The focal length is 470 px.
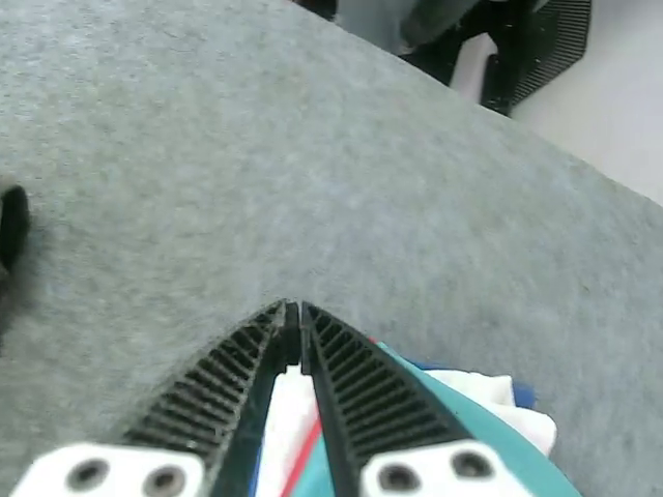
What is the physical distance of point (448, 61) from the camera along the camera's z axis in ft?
4.138

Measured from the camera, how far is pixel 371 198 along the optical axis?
0.331m

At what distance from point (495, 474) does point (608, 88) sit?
1.051 meters

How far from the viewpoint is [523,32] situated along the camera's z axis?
3.994ft

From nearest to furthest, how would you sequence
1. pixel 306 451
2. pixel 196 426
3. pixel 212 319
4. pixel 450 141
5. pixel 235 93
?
pixel 196 426 → pixel 306 451 → pixel 212 319 → pixel 235 93 → pixel 450 141

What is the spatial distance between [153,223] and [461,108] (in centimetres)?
24.6

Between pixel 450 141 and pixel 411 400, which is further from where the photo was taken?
pixel 450 141

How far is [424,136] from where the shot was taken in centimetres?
35.6

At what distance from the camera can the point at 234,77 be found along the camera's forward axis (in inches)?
12.65

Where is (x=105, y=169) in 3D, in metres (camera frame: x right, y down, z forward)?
(-0.132, -0.044, 0.284)

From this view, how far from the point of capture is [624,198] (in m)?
0.398

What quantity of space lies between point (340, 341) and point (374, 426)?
3.0 centimetres

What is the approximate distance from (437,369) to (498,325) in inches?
2.33

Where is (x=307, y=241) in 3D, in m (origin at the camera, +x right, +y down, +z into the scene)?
(-0.012, -0.001, 0.310)

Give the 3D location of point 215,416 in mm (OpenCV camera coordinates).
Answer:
(-20, 32, 88)

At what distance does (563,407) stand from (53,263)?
34.7cm

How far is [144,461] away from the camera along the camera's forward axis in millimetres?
73

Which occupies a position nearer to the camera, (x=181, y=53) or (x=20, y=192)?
(x=20, y=192)

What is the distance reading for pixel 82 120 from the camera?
28.7 centimetres

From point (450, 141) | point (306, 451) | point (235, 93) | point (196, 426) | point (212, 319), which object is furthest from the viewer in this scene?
point (450, 141)

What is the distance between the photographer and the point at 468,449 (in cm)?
7.7

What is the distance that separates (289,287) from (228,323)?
0.044 metres

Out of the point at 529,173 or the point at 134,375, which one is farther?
the point at 529,173
